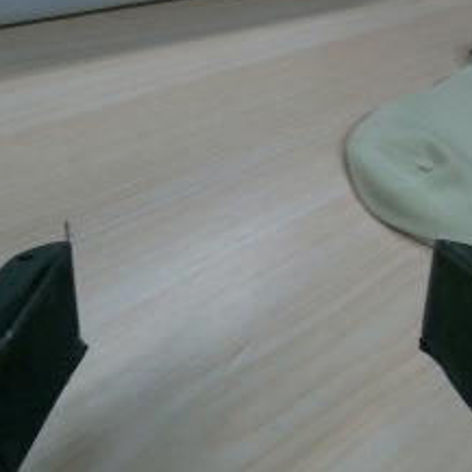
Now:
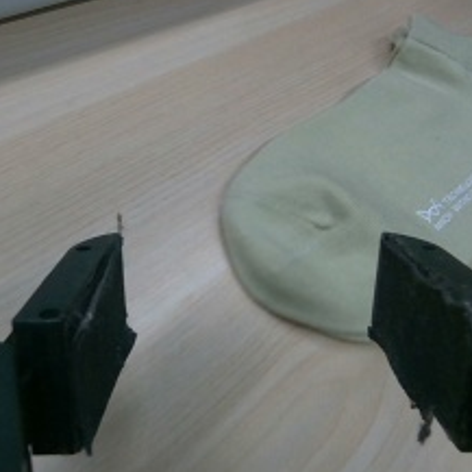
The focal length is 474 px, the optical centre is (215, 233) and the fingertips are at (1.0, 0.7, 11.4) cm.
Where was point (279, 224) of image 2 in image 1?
[393, 162]
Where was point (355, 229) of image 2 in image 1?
[451, 172]
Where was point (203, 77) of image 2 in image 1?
[324, 56]
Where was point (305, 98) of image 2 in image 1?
[405, 80]
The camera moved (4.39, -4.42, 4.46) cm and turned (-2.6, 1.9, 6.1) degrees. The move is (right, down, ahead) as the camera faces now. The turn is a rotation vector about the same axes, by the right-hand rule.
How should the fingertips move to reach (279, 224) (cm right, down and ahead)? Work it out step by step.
Match in image 1: (393, 162)
Lens distortion: small
Without the rotation = (393, 162) rotated by (2.6, -1.9, -6.1) degrees = (367, 123)
Disparity in y = 123 - 224 = -101 px
Pixels from centre = 123 - 233 = -110 px
Depth = (focal length * move down - pixels from centre * move ahead) / disparity = (474 * (-4.42) - (-110) * 4.46) / (-101) = (-2095.08 - (-490.6)) / (-101) = -1604.48 / (-101) = 15.9 cm
Right of the camera = (x - centre x) * depth / focal length = (279 - 215) * 15.9 / 474 = 2.1 cm
Down from the camera = (y - centre y) * depth / focal length = (224 - 233) * 15.9 / 474 = -0.3 cm
Offset = (right, down, depth) - fingertips = (2.1, -0.3, 15.9) - (1.0, 0.7, 11.4) = (1.1, -1.0, 4.5) cm
Would the fingertips close on that exact spot? no
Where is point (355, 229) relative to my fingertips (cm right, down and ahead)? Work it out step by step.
Match in image 1: (451, 172)
Lens distortion: small
Without the rotation = (451, 172) rotated by (2.6, -1.9, -6.1) degrees = (425, 127)
Disparity in y = 127 - 229 = -102 px
Pixels from centre = 127 - 233 = -106 px
Depth = (focal length * move down - pixels from centre * move ahead) / disparity = (474 * (-4.42) - (-106) * 4.46) / (-102) = (-2095.08 - (-472.76)) / (-102) = -1622.32 / (-102) = 15.9 cm
Right of the camera = (x - centre x) * depth / focal length = (355 - 215) * 15.9 / 474 = 4.7 cm
Down from the camera = (y - centre y) * depth / focal length = (229 - 233) * 15.9 / 474 = -0.1 cm
Offset = (right, down, depth) - fingertips = (4.7, -0.1, 15.9) - (1.0, 0.7, 11.4) = (3.7, -0.8, 4.5) cm
Would the fingertips close on that exact spot? no
